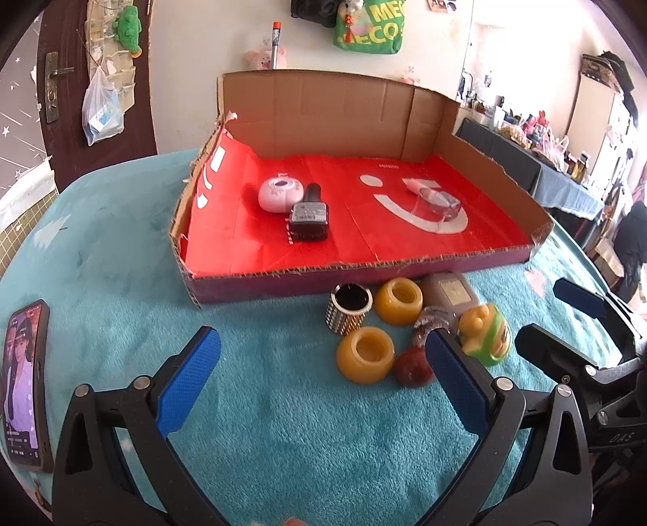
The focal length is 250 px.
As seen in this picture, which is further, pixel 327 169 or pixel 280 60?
pixel 280 60

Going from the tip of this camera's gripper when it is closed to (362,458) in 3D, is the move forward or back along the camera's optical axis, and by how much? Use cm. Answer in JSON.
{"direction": "back", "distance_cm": 2.8}

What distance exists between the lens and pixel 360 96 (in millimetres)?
308

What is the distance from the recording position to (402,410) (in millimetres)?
125

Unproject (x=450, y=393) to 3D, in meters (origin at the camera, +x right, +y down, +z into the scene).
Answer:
(0.052, 0.054, 0.080)

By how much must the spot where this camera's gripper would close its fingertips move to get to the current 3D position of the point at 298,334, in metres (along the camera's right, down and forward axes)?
(-0.015, 0.015, 0.028)

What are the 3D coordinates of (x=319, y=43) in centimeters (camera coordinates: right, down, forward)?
(-1.0, -104.7, 88.4)

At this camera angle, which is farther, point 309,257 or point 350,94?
point 350,94

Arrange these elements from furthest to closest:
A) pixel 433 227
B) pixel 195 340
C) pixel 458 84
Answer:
1. pixel 458 84
2. pixel 433 227
3. pixel 195 340

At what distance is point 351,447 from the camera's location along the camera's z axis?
10.8 cm

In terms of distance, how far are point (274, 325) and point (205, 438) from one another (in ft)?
0.288

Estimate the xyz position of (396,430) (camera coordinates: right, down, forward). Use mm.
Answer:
(44, 100, 115)

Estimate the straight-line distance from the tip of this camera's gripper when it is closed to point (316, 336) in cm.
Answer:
3.3

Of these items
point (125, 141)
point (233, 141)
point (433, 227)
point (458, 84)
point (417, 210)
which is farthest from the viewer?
point (458, 84)

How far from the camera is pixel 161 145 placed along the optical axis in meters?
1.138

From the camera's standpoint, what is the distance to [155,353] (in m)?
0.131

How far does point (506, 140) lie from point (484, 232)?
117.6 cm

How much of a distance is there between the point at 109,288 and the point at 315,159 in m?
0.308

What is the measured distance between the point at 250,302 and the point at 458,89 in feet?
5.363

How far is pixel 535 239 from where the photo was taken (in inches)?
7.82

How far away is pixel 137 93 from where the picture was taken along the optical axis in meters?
0.781

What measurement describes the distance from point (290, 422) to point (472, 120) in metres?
1.696

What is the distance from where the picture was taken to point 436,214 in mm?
280

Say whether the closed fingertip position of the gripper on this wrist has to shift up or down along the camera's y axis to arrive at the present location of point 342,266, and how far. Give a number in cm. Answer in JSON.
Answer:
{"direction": "up", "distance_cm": 3.0}

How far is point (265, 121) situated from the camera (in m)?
0.310

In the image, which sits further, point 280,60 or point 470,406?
point 280,60

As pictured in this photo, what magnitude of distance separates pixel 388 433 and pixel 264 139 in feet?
1.205
